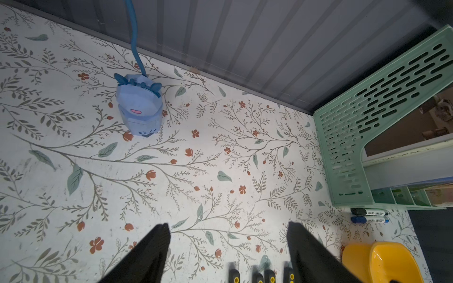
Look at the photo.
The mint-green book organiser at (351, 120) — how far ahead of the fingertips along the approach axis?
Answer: 29.7 cm
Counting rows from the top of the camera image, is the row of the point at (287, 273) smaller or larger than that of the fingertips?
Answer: larger
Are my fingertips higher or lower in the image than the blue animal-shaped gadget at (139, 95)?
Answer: lower
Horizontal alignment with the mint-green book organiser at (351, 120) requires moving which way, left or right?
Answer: right
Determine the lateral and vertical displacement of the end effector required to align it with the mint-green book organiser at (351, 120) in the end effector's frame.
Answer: right: 30.1 cm, down: 4.1 cm
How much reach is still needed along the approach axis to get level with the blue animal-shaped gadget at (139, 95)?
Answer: 14.2 cm
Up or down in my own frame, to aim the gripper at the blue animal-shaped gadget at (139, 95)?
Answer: up
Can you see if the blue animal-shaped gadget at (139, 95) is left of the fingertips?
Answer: yes
